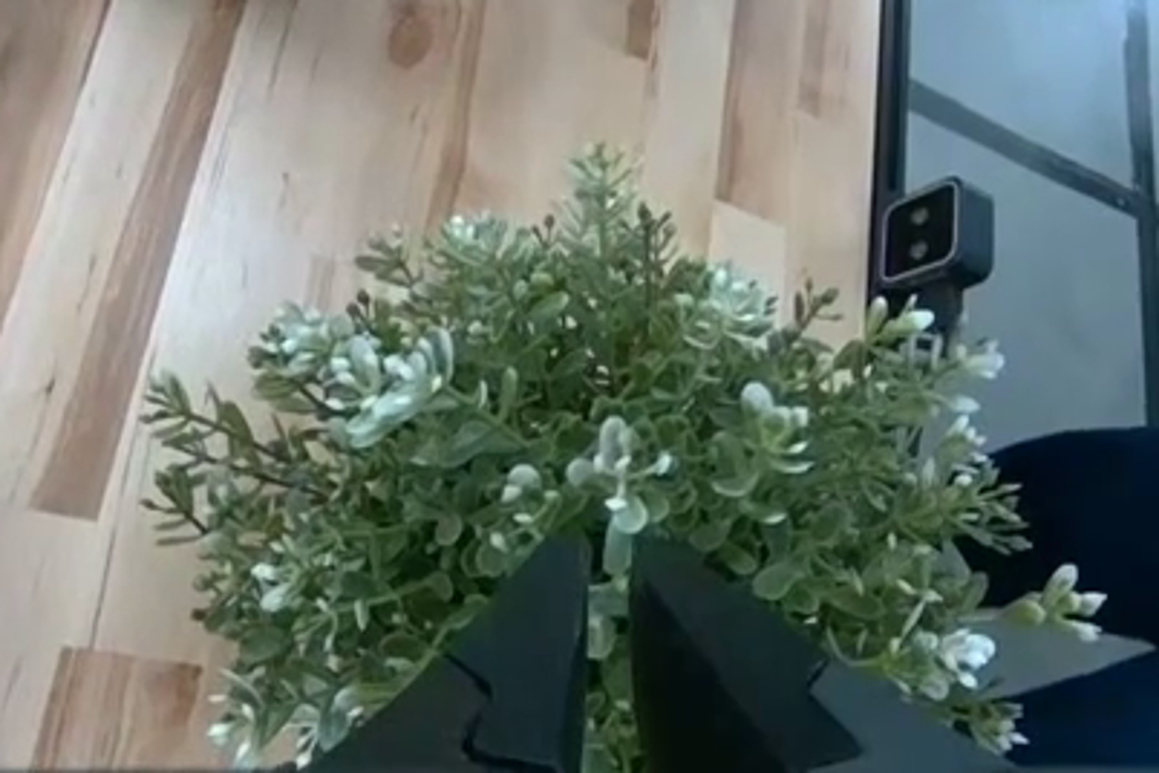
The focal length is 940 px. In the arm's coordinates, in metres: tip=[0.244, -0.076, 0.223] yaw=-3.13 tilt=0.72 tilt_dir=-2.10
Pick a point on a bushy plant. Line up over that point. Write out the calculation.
Bushy plant: at (566, 385)
Spot straight below the gripper: (421, 616)
Gap right in the picture ≈ 0.022 m
Gap up in the picture ≈ 0.044 m
Picture right, in the arm's axes = (cos(yaw), sin(yaw)) = (cos(-3.13), sin(-3.13)) = (-1.000, -0.012)
Picture up, in the arm's axes = (-sin(yaw), cos(yaw)) = (0.012, -1.000)
Move = gap right * picture right + gap up * picture up = 0.022 * (-1.000, -0.012) + 0.044 * (0.012, -1.000) = (-0.021, -0.044) m
New position = tip + move = (0.244, -0.076) + (-0.021, -0.044) = (0.223, -0.120) m
Length of the move = sqrt((-0.021)^2 + (-0.044)^2) = 0.049 m
Lined up already (within 0.02 m)? 0.049 >= 0.02, so no
